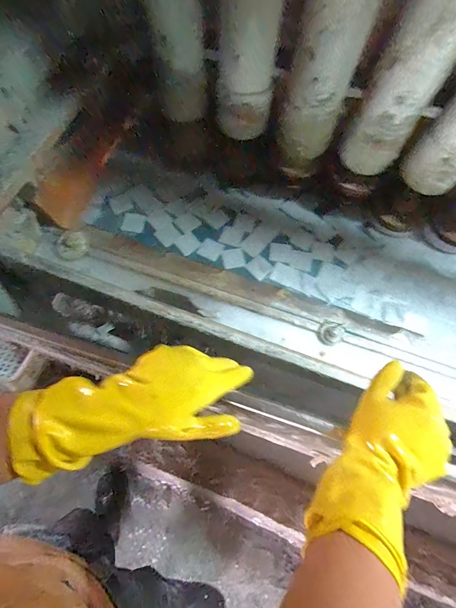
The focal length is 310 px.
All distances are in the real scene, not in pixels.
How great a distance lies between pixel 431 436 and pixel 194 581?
1.08 m

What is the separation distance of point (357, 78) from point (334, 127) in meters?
0.08

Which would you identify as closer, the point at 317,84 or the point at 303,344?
the point at 317,84

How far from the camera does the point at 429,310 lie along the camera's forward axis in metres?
0.67

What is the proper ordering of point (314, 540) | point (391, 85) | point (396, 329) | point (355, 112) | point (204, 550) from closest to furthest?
point (314, 540) → point (391, 85) → point (355, 112) → point (396, 329) → point (204, 550)

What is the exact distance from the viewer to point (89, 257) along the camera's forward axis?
70.1 centimetres

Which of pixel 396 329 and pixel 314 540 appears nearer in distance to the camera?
pixel 314 540

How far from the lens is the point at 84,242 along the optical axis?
69.1 cm

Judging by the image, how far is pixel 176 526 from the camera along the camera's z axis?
108.3cm

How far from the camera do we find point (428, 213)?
684 mm

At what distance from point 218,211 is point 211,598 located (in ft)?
3.88

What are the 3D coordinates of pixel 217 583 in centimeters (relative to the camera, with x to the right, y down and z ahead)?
(-3.3, 90.8, 100.8)

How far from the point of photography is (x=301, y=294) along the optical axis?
2.209 ft

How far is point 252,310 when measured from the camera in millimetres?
669

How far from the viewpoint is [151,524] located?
1.08 meters

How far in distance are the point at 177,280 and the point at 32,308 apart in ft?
1.37

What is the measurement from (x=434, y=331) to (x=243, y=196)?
20.00 inches

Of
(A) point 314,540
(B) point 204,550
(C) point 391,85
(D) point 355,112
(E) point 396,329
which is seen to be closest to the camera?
(A) point 314,540

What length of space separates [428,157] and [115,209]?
657 mm

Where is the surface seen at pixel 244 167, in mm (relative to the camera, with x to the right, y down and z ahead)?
(38, -304, 693)

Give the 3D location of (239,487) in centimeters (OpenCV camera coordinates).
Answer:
(3.9, 60.8, 102.8)

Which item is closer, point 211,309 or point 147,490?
point 211,309

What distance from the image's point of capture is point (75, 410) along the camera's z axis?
0.32 meters
